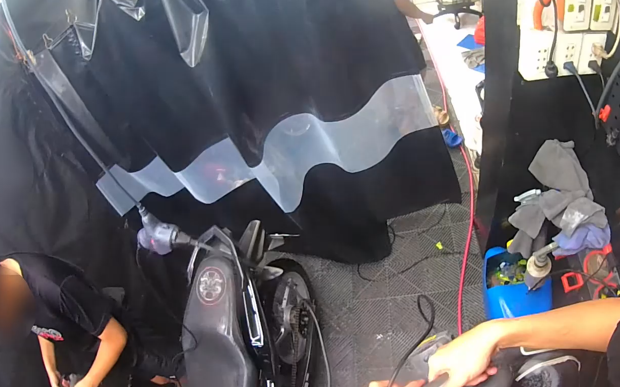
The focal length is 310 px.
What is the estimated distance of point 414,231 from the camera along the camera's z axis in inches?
68.60

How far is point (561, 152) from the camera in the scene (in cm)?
68.8

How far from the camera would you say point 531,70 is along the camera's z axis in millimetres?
529

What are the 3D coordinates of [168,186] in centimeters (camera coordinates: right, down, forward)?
(-78.1, -1.5, 159.2)

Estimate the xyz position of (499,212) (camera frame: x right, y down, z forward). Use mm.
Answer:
(730, 95, 1056)

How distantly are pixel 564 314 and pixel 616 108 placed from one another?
0.53 m

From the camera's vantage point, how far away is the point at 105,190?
143.7 cm

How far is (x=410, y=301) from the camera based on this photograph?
1512 millimetres

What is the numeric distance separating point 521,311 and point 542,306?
0.338 ft

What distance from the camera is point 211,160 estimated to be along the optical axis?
2.17 metres

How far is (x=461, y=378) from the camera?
0.991 feet

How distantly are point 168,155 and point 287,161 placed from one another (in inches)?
20.37

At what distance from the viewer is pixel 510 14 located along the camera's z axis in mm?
491

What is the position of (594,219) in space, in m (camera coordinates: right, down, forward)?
(0.715, 0.098, 0.554)

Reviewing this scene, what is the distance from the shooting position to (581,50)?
44.3 centimetres
